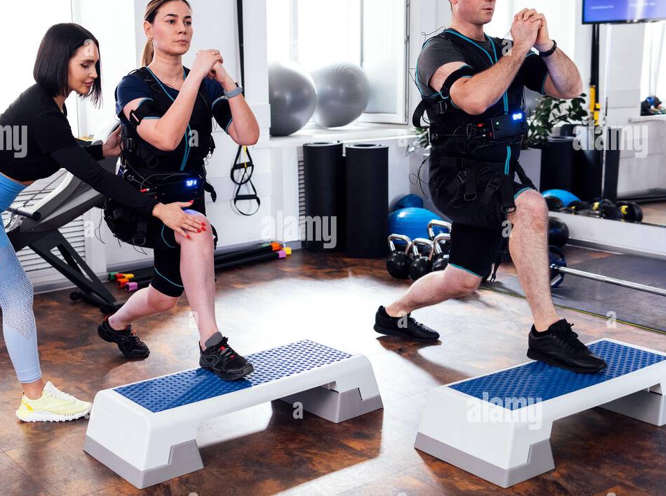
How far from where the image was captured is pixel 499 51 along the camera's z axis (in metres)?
3.61

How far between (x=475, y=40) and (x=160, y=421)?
190 centimetres

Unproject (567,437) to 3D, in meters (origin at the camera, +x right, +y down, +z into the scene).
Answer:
(0.85, 0.68, 3.25)

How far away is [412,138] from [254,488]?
4782mm

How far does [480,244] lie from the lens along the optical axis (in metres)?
3.80

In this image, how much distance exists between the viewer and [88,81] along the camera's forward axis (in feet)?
10.3

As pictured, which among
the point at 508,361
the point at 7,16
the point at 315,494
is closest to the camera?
the point at 315,494

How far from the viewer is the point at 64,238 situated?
4.82 metres

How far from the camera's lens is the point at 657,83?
20.8 ft

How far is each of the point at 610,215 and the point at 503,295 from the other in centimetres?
171

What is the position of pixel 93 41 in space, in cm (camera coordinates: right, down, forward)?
(-84, -72, 311)

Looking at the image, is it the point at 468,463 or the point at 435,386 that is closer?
the point at 468,463

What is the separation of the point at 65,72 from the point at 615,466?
7.51 ft

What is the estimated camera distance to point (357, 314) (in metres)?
4.91

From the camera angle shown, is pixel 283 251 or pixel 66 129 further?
pixel 283 251

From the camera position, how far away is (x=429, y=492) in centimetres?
281

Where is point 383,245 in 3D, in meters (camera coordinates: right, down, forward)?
(0.36, -0.01, 6.38)

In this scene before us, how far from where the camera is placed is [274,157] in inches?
259

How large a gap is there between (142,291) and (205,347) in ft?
2.15

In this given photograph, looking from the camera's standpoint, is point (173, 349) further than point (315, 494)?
Yes

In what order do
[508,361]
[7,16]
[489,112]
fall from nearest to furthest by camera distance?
[489,112]
[508,361]
[7,16]

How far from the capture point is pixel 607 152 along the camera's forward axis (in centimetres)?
661

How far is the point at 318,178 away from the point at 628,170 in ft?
7.58
